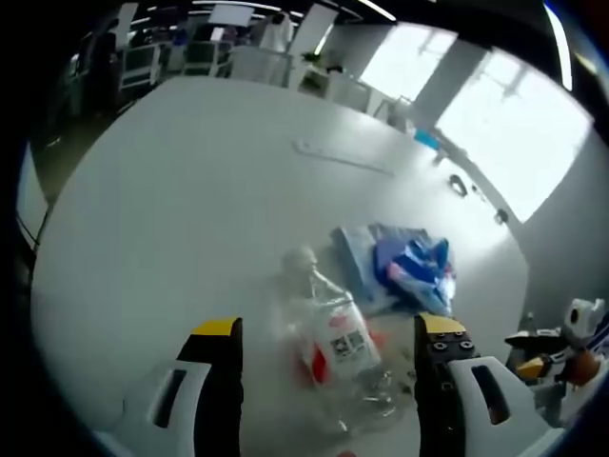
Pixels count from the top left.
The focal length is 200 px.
The spot at pixel (157, 292) — depth, in inches? Answer: 5.1 in.
The spot at pixel (274, 154) is further than the spot at pixel (265, 346) by how much, in inches? Answer: 7.1 in.
How far into the scene is the bottle at pixel (333, 338), counting from the camera, in inches? Answer: 4.9 in.
